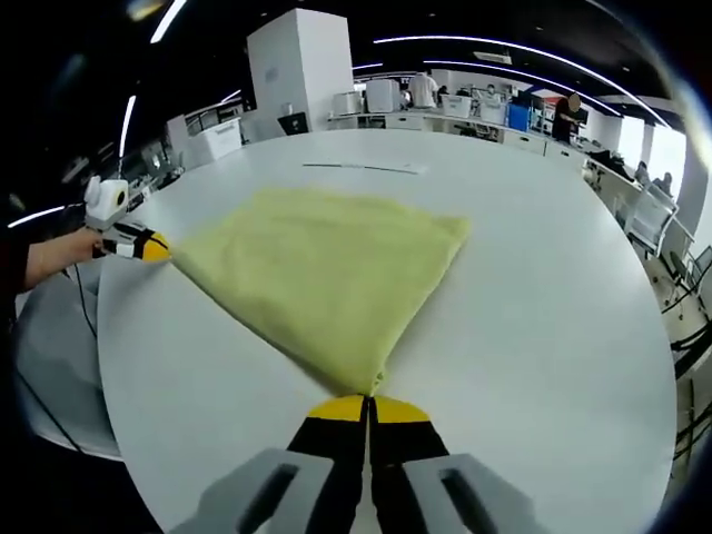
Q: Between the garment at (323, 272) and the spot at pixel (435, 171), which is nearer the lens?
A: The garment at (323, 272).
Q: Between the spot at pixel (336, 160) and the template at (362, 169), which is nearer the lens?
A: The template at (362, 169).
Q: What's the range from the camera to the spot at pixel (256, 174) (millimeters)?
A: 527 mm.
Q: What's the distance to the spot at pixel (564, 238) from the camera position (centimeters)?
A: 22.1 cm.
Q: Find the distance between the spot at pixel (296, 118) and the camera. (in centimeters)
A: 207.5 cm.
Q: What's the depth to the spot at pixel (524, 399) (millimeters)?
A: 108 mm.
